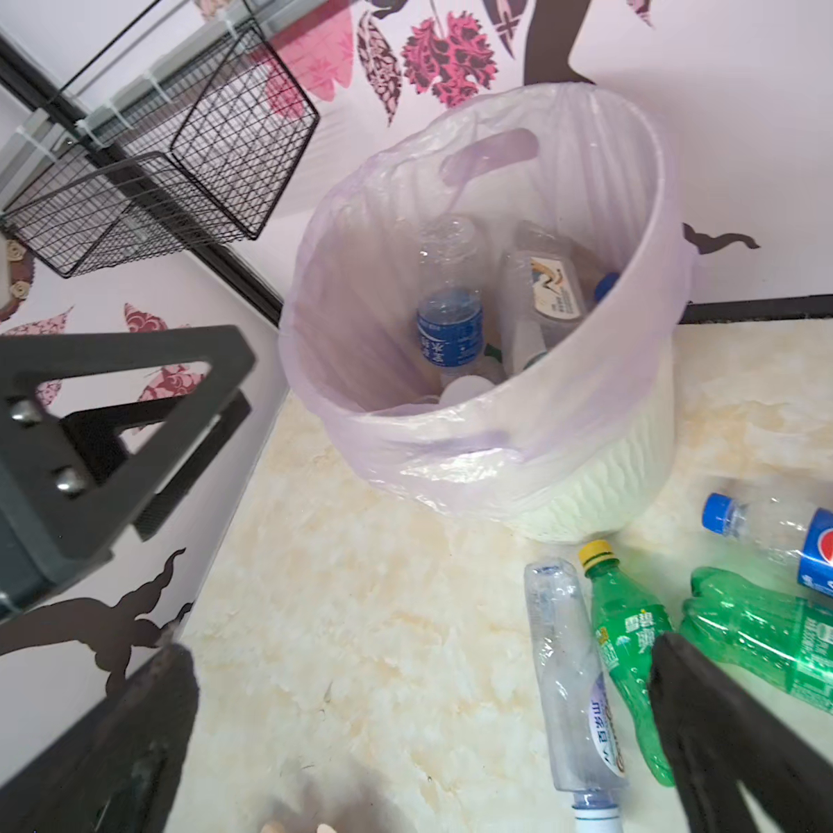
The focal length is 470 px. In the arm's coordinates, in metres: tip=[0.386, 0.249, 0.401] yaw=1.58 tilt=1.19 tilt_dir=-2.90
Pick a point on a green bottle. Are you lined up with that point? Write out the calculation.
Green bottle: pixel (817, 652)
Where the gripper would land if lowered vertically: (661, 749)
Gap right in the image ≈ 0.114 m
Gap up in the image ≈ 0.042 m
Image right, in the arm's axes = (cos(yaw), sin(yaw)) = (cos(1.58), sin(1.58)) = (-0.009, 1.000)
Image up, in the arm's axes = (-sin(yaw), cos(yaw)) = (-1.000, -0.009)
Move = gap right × image right + gap up × image up = 0.114 × (-0.009, 1.000) + 0.042 × (-1.000, -0.009) = (-0.043, 0.114) m
Goal = tip + move = (0.386, 0.249) + (-0.043, 0.114) = (0.343, 0.363) m
Distance to move = √((-0.043)² + 0.114²) = 0.122 m
Lined up (within 0.02 m)? 0.122 ≥ 0.02, so no
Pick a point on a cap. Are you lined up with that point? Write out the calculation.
Cap: pixel (720, 505)
Where the gripper would land if lowered vertically: (661, 749)
Gap right in the image ≈ 0.097 m
Gap up in the image ≈ 0.151 m
Image right, in the arm's axes = (cos(yaw), sin(yaw)) = (cos(1.58), sin(1.58)) = (-0.009, 1.000)
Image up, in the arm's axes = (-sin(yaw), cos(yaw)) = (-1.000, -0.009)
Move = gap right × image right + gap up × image up = 0.097 × (-0.009, 1.000) + 0.151 × (-1.000, -0.009) = (-0.152, 0.096) m
Goal = tip + move = (0.386, 0.249) + (-0.152, 0.096) = (0.234, 0.345) m
Distance to move = √((-0.152)² + 0.096²) = 0.180 m
Lined up (within 0.02 m)? 0.180 ≥ 0.02, so no
